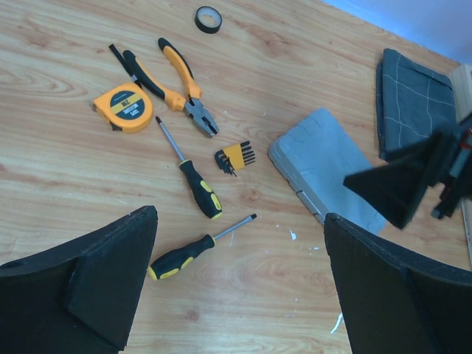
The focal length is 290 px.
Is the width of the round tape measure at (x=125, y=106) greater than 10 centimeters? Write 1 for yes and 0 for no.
0

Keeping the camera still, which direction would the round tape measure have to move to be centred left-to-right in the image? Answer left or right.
Right

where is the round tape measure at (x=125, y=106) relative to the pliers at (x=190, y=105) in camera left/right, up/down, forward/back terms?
7.5 centimeters to the left, 1.1 centimeters down, 3.8 centimeters back

